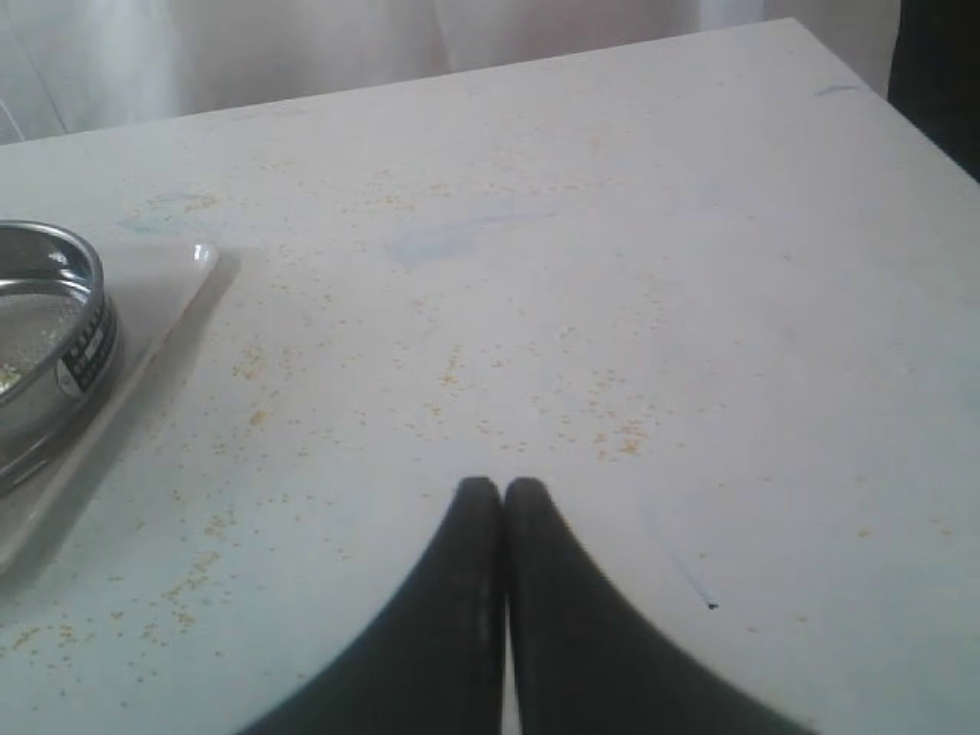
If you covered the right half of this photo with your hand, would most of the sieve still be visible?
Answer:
yes
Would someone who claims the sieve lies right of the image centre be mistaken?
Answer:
yes
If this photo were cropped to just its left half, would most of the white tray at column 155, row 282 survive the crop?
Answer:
yes
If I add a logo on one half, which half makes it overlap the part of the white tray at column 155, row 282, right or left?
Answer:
left
